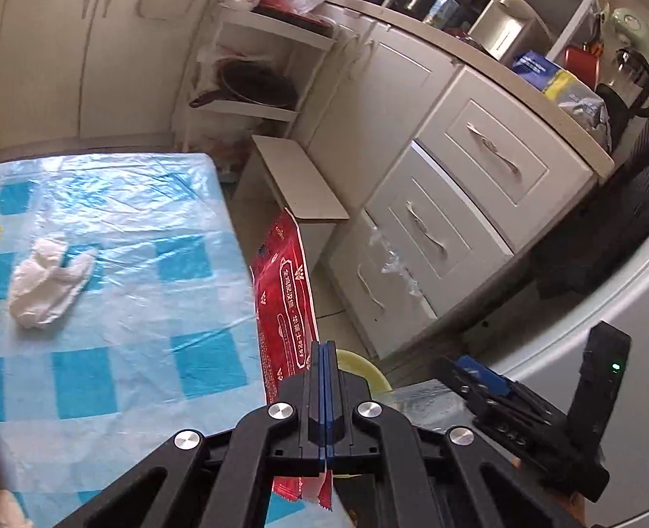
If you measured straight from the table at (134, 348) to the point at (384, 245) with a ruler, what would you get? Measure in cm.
59.1
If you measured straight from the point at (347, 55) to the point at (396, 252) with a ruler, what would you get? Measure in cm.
58.7
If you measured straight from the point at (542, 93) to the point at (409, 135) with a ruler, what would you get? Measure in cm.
32.0
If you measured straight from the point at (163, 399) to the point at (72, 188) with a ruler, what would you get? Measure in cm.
27.1
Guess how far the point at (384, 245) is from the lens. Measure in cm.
69.9
